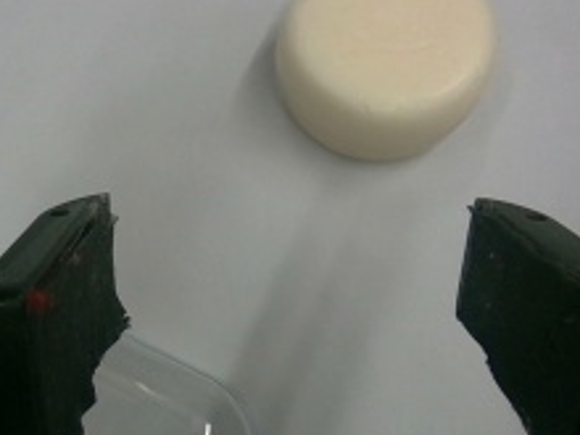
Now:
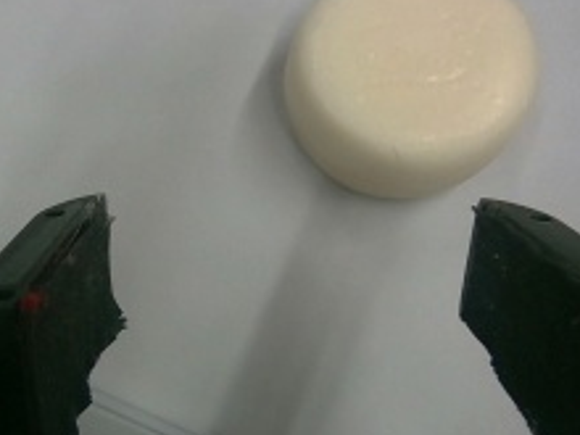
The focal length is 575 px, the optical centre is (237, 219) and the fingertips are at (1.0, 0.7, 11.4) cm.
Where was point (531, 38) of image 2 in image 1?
[489, 14]
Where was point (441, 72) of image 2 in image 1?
[411, 42]
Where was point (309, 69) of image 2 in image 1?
[295, 39]
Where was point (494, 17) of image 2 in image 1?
out of view
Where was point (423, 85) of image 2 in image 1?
[394, 52]
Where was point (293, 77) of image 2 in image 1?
[283, 49]
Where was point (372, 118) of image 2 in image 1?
[349, 79]
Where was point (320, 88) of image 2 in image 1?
[304, 54]
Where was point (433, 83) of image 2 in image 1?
[403, 50]
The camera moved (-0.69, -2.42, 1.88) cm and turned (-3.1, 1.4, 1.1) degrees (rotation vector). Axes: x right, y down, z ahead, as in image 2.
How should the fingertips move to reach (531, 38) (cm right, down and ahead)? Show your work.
Match in image 1: (489, 14)
Lens distortion: small
Corrected for the turn = (489, 14) rotated by (3.1, -1.4, -1.1) degrees = (473, -24)
Parallax in y = -24 - 38 = -62 px
Pixels from centre = -24 - 219 = -243 px
Depth = (focal length · move down - pixels from centre · move ahead) / parallax = (575 · (-2.42) - (-243) · 1.88) / (-62) = (-1391.5 - (-456.84)) / (-62) = -934.66 / (-62) = 15.1 cm
Right of the camera = (x - centre x) · depth / focal length = (531 - 237) · 15.1 / 575 = 7.7 cm
Down from the camera = (y - centre y) · depth / focal length = (38 - 219) · 15.1 / 575 = -4.8 cm
From the fingertips = (right, down, depth) - fingertips = (7.7, -4.8, 15.1) - (1.0, 0.7, 11.4) = (6.7, -5.5, 3.7) cm
Between the fingers? no
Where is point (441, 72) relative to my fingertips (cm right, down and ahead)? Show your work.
Match in image 1: (411, 42)
Lens distortion: small
Corrected for the turn = (411, 42) rotated by (3.1, -1.4, -1.1) degrees = (395, 5)
Parallax in y = 5 - 72 = -67 px
Pixels from centre = 5 - 219 = -214 px
Depth = (focal length · move down - pixels from centre · move ahead) / parallax = (575 · (-2.42) - (-214) · 1.88) / (-67) = (-1391.5 - (-402.32)) / (-67) = -989.18 / (-67) = 14.8 cm
Right of the camera = (x - centre x) · depth / focal length = (441 - 237) · 14.8 / 575 = 5.3 cm
Down from the camera = (y - centre y) · depth / focal length = (72 - 219) · 14.8 / 575 = -3.8 cm
From the fingertips = (right, down, depth) - fingertips = (5.3, -3.8, 14.8) - (1.0, 0.7, 11.4) = (4.3, -4.5, 3.4) cm
Between the fingers? no
